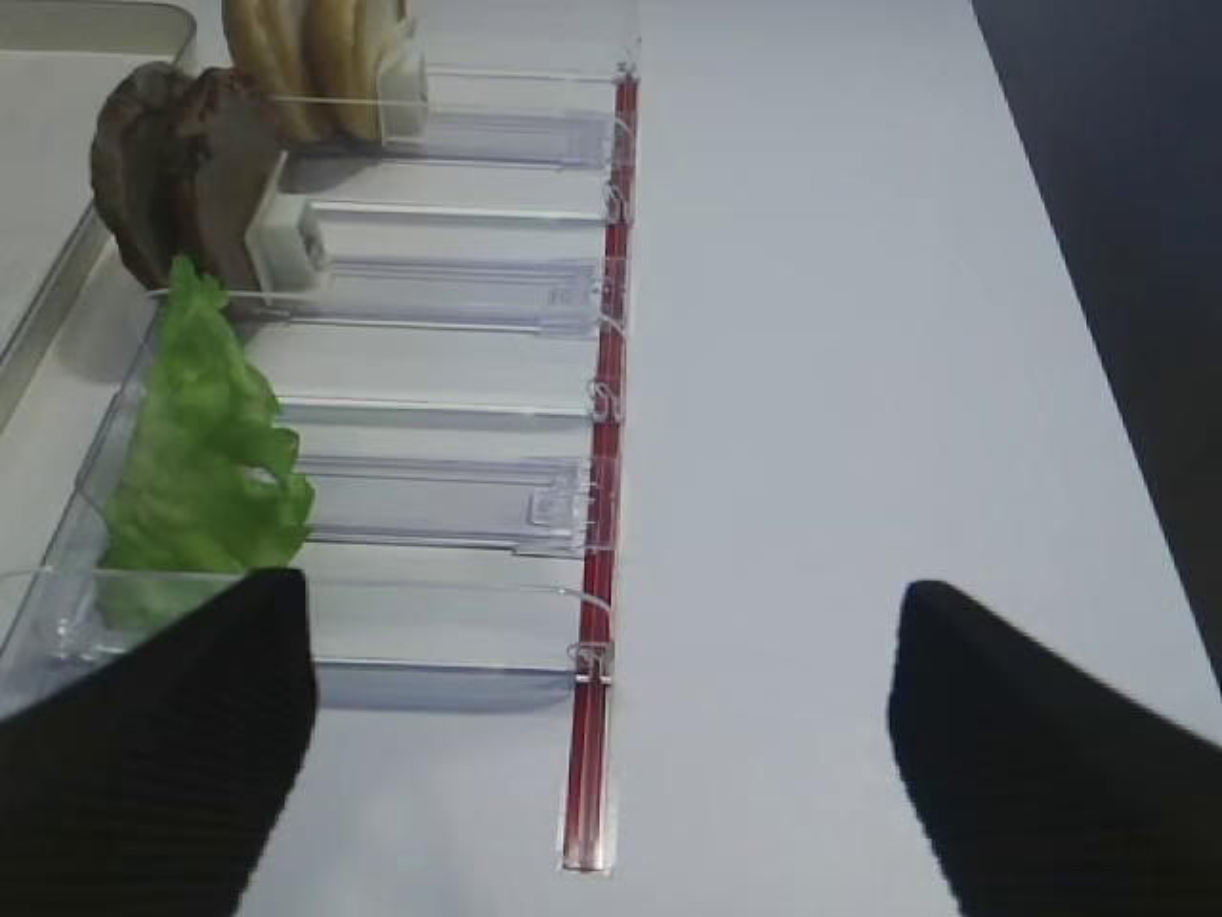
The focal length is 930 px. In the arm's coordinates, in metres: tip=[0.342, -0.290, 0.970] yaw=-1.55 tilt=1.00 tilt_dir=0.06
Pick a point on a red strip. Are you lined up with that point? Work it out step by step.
Red strip: pixel (592, 705)
Going straight down, the gripper lands at: (640, 883)
Gap right in the image ≈ -0.015 m
Gap up in the image ≈ 0.051 m
Image right, in the arm's axes = (cos(yaw), sin(yaw)) = (cos(-1.55), sin(-1.55)) = (0.021, -1.000)
Image up, in the arm's axes = (-sin(yaw), cos(yaw)) = (1.000, 0.021)
Move = gap right × image right + gap up × image up = -0.015 × (0.021, -1.000) + 0.051 × (1.000, 0.021) = (0.051, 0.016) m
Target = tip + move = (0.342, -0.290) + (0.051, 0.016) = (0.393, -0.274) m
Distance to move = √(0.051² + 0.016²) = 0.053 m
Lined up (within 0.02 m)? 0.053 ≥ 0.02, so no
